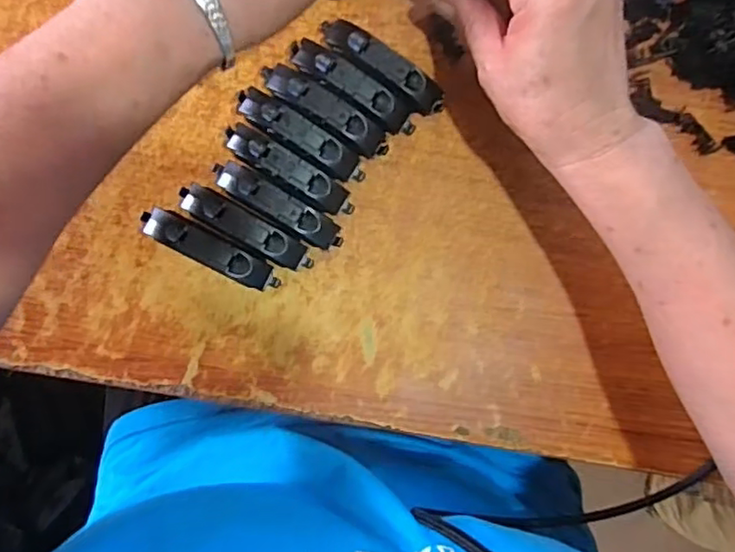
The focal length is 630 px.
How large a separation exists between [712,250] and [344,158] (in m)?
0.195

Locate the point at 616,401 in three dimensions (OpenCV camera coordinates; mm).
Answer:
(159, 80, 402)

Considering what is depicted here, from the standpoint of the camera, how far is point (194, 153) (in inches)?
14.28

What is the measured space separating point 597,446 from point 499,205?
6.43 inches

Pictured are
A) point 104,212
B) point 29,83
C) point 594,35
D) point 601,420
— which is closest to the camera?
point 29,83

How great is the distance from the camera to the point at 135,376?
1.182 ft

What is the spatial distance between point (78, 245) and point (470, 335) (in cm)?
23.4

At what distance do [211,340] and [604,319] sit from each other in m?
0.241

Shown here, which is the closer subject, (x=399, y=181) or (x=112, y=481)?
(x=399, y=181)

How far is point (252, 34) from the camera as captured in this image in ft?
0.960

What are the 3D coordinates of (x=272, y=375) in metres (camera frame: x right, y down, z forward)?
(-0.055, 0.058, 0.369)

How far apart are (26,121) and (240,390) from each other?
7.29 inches

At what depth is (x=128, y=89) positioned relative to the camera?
266mm

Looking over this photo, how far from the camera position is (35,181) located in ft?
0.815

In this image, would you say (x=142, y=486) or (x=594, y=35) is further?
(x=142, y=486)

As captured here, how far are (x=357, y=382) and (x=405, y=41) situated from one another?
205 millimetres

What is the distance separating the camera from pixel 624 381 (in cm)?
39.6

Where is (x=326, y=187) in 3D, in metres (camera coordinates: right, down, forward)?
(-0.023, -0.050, 0.356)

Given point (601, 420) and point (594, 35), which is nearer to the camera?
point (594, 35)

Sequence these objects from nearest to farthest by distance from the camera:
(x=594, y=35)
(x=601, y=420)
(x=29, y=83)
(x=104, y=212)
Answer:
(x=29, y=83)
(x=594, y=35)
(x=104, y=212)
(x=601, y=420)

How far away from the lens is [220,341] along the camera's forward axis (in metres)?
0.367

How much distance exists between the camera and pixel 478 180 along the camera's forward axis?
1.255 feet

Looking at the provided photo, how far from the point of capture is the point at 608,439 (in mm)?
396
